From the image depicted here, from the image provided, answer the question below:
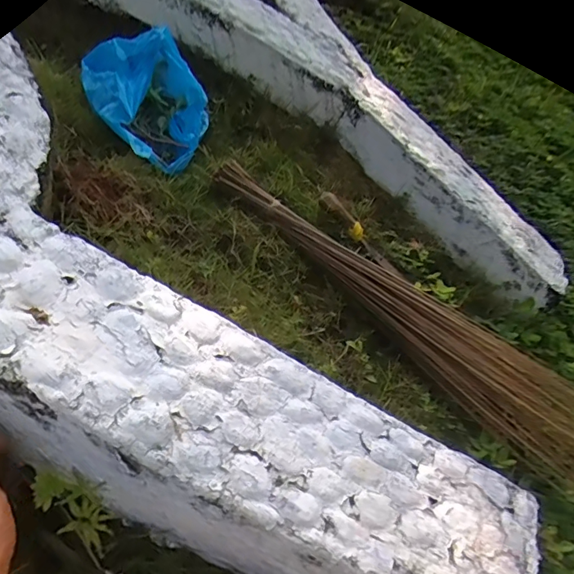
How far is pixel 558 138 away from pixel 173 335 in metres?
1.628

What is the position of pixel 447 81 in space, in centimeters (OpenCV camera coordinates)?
(49.4, -63.1, 138.4)

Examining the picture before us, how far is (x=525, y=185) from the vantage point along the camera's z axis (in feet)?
4.267

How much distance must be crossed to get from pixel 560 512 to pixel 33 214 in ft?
2.599

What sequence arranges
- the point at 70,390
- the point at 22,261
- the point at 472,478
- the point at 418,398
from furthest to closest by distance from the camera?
the point at 418,398 → the point at 472,478 → the point at 22,261 → the point at 70,390

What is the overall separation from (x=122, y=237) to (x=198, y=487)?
31.2cm

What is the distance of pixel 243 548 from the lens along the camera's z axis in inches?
15.06

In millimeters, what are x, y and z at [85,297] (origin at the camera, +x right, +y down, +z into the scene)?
(-172, 9, 384)

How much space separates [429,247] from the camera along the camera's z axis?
2.855ft

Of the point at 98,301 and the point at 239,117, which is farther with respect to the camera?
the point at 239,117

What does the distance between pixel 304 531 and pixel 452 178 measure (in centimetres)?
74.0

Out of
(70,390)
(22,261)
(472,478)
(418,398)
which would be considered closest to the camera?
(70,390)

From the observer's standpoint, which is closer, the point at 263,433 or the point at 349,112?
the point at 263,433

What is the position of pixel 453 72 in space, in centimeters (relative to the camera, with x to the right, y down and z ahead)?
(51.7, -66.6, 139.6)

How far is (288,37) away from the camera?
835 millimetres

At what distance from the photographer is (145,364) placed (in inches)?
14.74

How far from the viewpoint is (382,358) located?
665mm

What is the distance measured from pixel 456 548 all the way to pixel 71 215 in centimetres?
52.4

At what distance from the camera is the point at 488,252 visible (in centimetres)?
88.9

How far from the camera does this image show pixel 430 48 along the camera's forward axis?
5.559ft

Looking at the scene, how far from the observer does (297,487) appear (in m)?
0.374

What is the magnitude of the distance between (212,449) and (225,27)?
715 mm

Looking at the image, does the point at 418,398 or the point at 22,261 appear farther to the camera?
the point at 418,398
